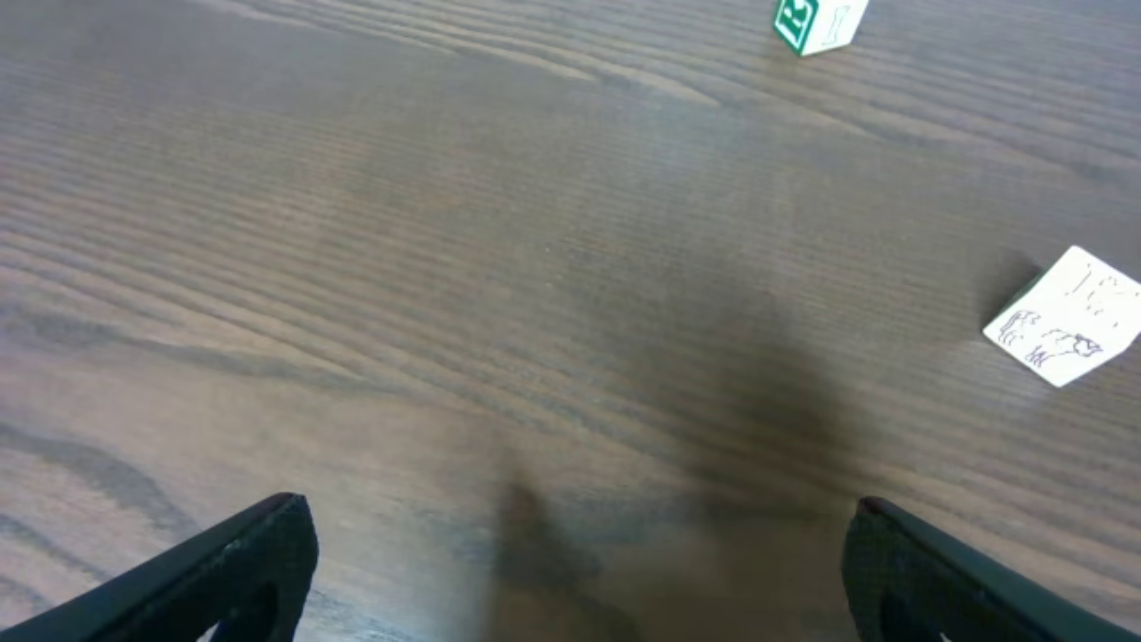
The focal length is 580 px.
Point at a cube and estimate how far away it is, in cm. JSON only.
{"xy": [817, 32], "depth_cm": 29.1}
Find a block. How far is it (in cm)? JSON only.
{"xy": [1067, 323], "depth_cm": 18.8}
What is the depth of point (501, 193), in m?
0.251
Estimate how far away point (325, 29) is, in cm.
31.2
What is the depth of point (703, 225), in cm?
24.2
